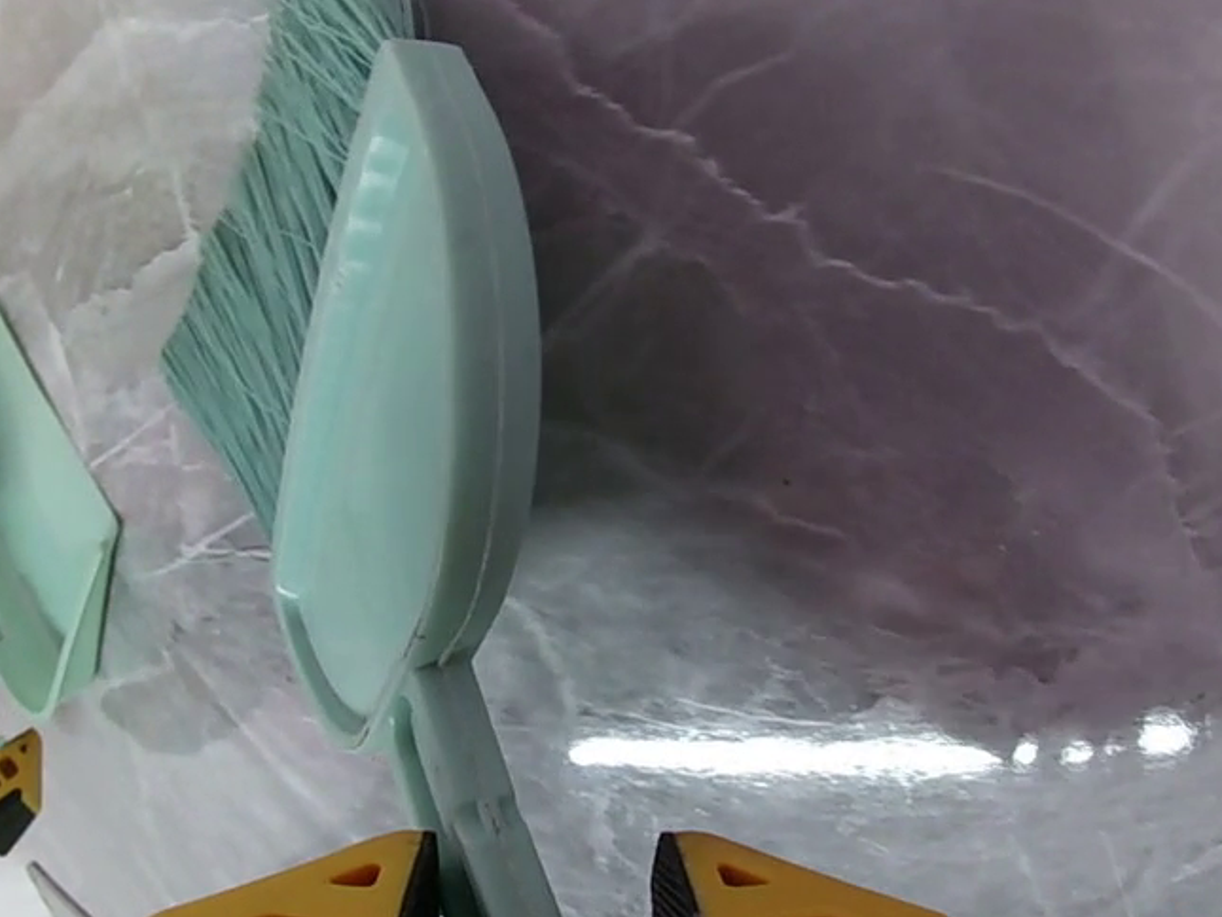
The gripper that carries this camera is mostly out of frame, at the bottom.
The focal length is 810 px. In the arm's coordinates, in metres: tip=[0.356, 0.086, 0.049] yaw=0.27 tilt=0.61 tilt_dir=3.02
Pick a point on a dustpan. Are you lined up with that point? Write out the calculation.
Dustpan: at (21, 512)
Where the gripper would land if lowered straight down: (696, 712)
Offset right in the image: about -0.291 m
Offset up in the image: about -0.019 m (measured parallel to the ground, though from here the point appears above the landing spot)
Image right, in the arm's axes = (cos(yaw), sin(yaw)) = (cos(0.27), sin(0.27)) = (0.964, 0.267)
Image up, in the arm's axes = (-sin(yaw), cos(yaw)) = (-0.267, 0.964)
Move = offset right * image right + offset up * image up = -0.291 * (0.964, 0.267) + (-0.019) * (-0.267, 0.964) = (-0.275, -0.096) m
Target = tip + move = (0.356, 0.086) + (-0.275, -0.096) = (0.081, -0.010) m
Length of the move = sqrt((-0.275)^2 + (-0.096)^2) = 0.291 m
Lined up (within 0.02 m)? 0.291 >= 0.02, so no
